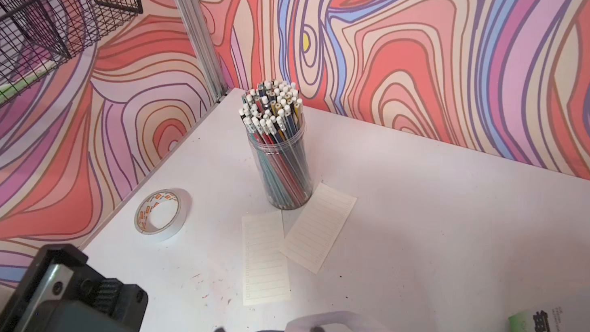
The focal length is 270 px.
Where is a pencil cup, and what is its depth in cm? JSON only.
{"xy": [281, 159], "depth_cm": 37.9}
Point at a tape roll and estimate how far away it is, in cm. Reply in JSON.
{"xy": [162, 212], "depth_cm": 50.6}
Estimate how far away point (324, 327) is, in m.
0.349
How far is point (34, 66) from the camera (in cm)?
41.3
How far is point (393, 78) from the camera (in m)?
0.488
